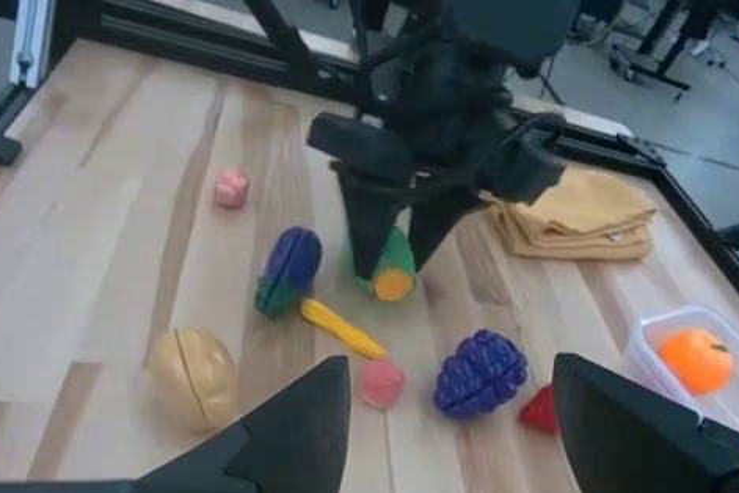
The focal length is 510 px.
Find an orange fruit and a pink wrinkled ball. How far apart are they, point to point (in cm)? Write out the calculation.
Orange fruit: at (697, 358), depth ~ 39.4 cm
Pink wrinkled ball: at (231, 182), depth ~ 39.3 cm
Difference across the image ~ 38.5 cm
Depth difference = 39.4 - 39.3 = 0.1 cm
Distance = sqrt(difference across the image**2 + depth difference**2) = sqrt(38.5**2 + 0.1**2) = 38.5 cm
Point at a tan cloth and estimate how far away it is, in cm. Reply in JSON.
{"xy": [586, 220], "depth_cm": 51.5}
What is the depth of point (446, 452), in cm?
31.4
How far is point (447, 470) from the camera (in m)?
0.306
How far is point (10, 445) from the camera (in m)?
0.239
